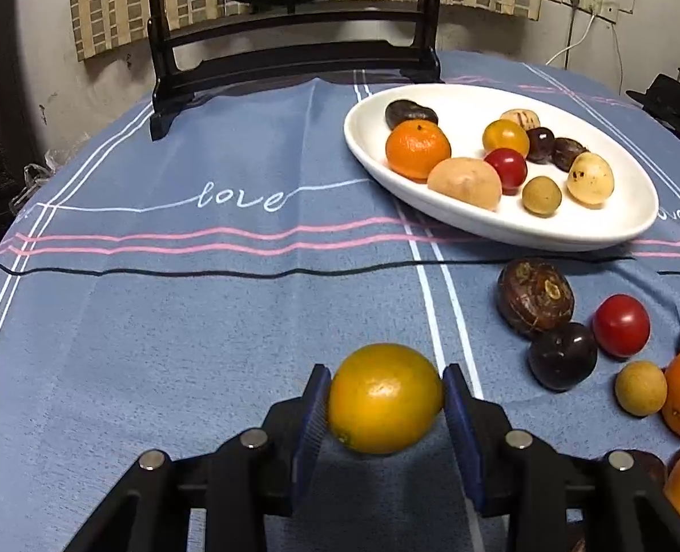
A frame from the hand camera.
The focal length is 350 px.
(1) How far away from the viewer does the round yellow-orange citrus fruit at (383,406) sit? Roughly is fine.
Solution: about 10 cm
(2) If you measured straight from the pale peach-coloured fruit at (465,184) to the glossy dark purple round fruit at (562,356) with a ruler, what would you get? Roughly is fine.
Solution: about 11 cm
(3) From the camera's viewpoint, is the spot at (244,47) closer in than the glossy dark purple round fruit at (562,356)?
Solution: nope
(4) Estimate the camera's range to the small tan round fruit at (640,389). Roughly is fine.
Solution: about 10 cm
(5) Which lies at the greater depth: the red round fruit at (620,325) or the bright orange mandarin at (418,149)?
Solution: the bright orange mandarin
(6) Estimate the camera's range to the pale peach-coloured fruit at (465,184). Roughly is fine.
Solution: about 18 cm
